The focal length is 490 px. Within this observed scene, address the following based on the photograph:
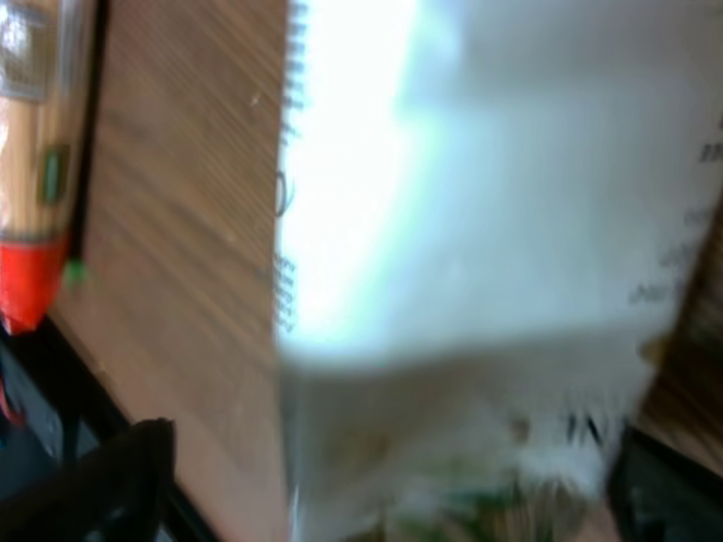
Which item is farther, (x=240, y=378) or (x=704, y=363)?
(x=240, y=378)

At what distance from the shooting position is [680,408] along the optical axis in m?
0.091

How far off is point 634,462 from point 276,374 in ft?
0.409

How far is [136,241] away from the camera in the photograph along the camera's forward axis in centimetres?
20.9

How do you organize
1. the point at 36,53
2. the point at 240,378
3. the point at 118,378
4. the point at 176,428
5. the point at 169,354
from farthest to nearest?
the point at 118,378 → the point at 176,428 → the point at 169,354 → the point at 240,378 → the point at 36,53

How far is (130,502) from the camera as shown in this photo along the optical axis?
8.3 centimetres

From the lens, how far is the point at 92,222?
23.1 centimetres

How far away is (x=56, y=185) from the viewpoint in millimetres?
205

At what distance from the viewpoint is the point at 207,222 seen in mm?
171

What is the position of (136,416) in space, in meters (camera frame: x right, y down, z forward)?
(-0.130, 0.084, 0.290)

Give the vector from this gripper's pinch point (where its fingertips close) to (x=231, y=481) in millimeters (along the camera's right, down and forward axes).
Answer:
(-68, 67, 144)

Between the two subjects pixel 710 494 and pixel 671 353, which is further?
pixel 671 353

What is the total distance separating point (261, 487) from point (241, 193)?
0.452 feet

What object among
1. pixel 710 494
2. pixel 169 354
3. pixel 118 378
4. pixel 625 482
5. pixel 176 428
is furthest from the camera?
pixel 118 378

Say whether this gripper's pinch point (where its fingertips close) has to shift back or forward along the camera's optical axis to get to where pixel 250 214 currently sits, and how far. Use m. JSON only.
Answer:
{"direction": "forward", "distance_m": 0.059}

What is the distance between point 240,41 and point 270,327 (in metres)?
0.089

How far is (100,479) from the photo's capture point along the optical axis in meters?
0.074

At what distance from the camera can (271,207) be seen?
146mm

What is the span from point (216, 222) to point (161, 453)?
91 millimetres

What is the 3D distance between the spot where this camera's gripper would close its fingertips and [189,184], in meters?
0.117

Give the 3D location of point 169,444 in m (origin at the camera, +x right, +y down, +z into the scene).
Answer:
(-0.037, 0.034, 0.097)

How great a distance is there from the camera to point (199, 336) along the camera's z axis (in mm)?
205

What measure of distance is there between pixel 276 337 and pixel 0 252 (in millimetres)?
142

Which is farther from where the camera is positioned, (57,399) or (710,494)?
(57,399)

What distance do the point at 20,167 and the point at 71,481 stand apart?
165 mm

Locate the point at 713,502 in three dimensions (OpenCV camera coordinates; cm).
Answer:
(4.7, 3.1, 6.2)

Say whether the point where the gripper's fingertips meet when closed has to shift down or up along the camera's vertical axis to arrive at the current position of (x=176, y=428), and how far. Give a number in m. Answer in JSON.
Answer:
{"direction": "down", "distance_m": 0.047}
